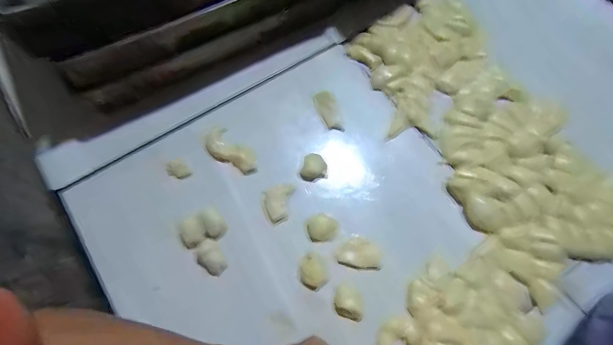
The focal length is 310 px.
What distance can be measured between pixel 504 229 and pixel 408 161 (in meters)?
0.164

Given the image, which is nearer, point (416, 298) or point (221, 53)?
point (416, 298)

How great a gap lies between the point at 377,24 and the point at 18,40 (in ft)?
1.691

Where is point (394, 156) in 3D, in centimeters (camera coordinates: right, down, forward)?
(14.0, -2.5, 47.9)

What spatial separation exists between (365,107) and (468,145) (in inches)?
6.79

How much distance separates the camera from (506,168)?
45.1 cm

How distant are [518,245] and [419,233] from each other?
0.135 m

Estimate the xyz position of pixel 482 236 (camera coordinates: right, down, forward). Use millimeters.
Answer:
(253, 92, 427)

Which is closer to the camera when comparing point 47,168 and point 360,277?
point 360,277

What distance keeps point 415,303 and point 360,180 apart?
18.5 cm

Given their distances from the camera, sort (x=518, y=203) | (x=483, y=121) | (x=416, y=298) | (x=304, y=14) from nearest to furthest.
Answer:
(x=416, y=298) < (x=518, y=203) < (x=483, y=121) < (x=304, y=14)

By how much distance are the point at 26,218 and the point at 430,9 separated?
0.768 m

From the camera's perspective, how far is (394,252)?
429mm

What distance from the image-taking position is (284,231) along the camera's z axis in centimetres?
44.3

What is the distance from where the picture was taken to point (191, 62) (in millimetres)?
498

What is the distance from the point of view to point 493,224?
0.423 meters

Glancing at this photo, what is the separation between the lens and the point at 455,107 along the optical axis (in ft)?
1.636

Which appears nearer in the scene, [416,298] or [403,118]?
[416,298]

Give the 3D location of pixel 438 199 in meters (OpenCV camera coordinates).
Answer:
(0.198, 0.041, 0.450)

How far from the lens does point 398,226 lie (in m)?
0.442

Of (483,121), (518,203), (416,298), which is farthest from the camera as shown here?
(483,121)

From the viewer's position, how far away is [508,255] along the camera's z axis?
0.416 meters

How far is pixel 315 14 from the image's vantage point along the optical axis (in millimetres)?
552
